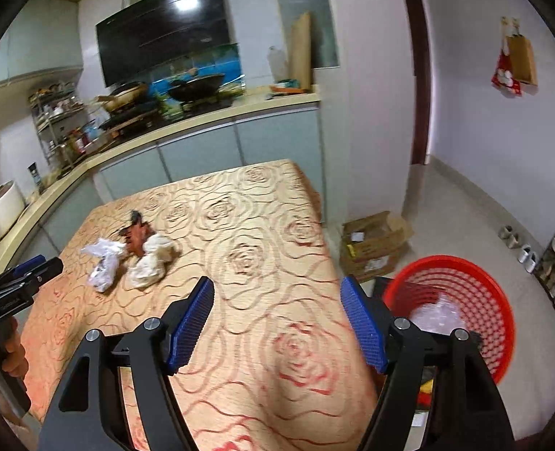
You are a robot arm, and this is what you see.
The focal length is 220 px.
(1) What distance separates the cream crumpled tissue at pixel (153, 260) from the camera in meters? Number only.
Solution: 0.27
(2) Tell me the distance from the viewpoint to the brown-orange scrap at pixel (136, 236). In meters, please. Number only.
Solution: 0.32
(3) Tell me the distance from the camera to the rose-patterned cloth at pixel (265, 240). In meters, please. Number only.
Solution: 0.32
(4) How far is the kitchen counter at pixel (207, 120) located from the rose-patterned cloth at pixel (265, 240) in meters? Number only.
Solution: 0.74
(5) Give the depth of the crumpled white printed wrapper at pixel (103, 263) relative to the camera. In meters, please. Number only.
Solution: 0.27
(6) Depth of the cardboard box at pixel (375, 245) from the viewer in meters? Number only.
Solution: 0.87
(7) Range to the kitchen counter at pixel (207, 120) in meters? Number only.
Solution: 0.83
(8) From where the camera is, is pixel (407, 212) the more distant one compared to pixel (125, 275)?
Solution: Yes
